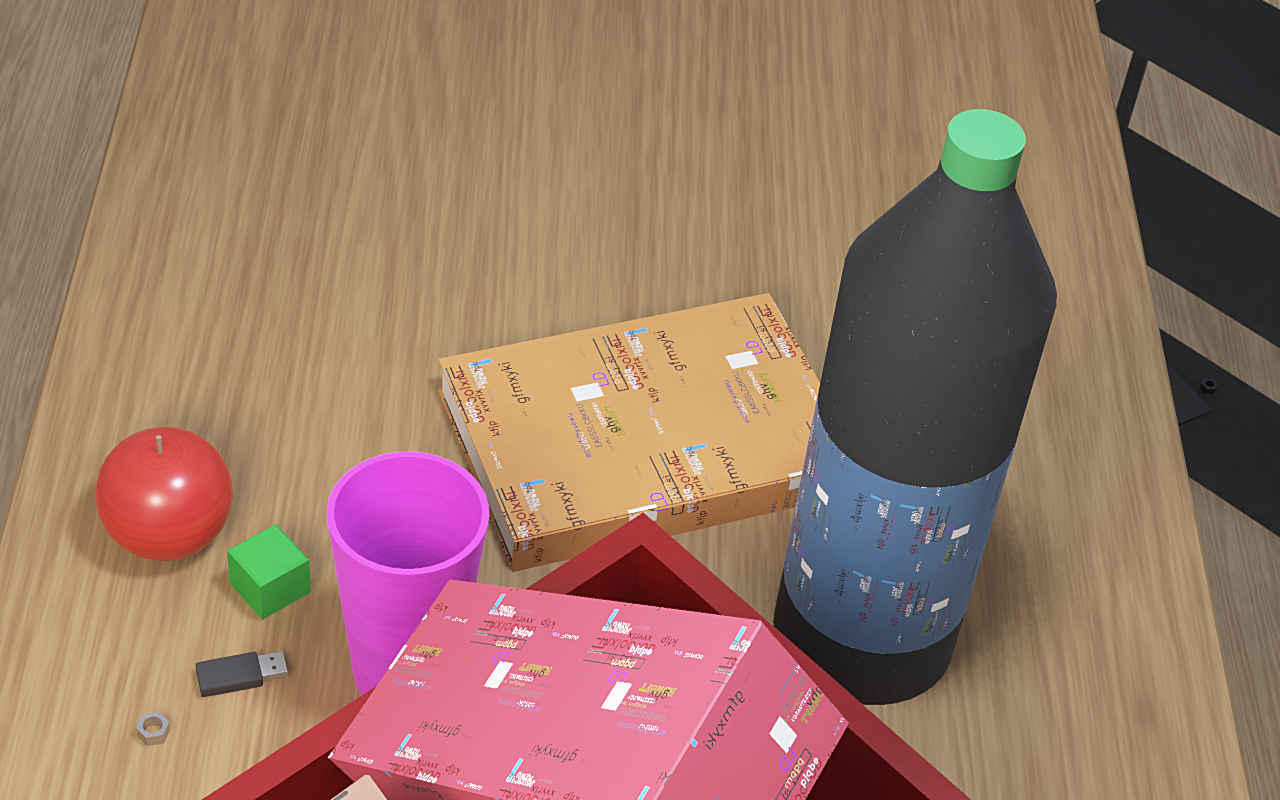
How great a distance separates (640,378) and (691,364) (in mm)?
29

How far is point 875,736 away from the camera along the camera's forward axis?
3.198ft

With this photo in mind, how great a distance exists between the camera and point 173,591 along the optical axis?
1.091 meters

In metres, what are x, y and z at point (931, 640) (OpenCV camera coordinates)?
(0.133, 0.110, 1.053)

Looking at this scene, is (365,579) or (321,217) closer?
(365,579)

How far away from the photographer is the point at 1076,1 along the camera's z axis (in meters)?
1.477

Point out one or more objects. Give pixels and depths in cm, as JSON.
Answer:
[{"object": "cup", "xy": [401, 533], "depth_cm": 104.0}, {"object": "block", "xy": [269, 571], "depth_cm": 106.9}]

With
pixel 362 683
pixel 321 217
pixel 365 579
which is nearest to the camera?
pixel 365 579

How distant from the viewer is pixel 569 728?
0.840 m

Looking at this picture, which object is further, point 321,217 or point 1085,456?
point 321,217

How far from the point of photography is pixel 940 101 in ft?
4.578

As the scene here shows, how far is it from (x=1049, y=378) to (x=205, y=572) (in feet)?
1.509

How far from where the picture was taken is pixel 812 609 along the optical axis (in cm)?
105.1

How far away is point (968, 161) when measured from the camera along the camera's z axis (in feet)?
2.879

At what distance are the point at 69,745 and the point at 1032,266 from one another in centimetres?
47.4

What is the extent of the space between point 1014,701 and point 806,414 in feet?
0.605

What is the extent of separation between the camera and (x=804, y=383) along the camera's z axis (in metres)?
1.188

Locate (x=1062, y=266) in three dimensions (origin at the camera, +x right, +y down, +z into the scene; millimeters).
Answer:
(239, -76, 1301)
